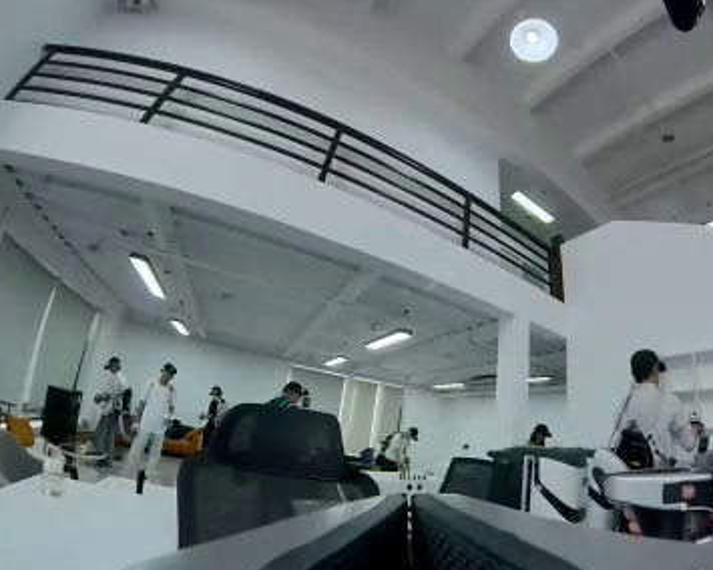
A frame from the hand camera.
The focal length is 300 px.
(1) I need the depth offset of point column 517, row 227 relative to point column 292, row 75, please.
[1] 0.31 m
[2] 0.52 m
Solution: 2
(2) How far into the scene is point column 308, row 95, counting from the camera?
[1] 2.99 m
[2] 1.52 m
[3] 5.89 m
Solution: 1
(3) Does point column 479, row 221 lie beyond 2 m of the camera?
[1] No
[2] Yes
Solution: 2
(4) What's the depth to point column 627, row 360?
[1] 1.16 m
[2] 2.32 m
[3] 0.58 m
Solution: 2
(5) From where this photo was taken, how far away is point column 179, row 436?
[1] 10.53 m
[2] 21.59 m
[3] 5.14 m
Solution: 3
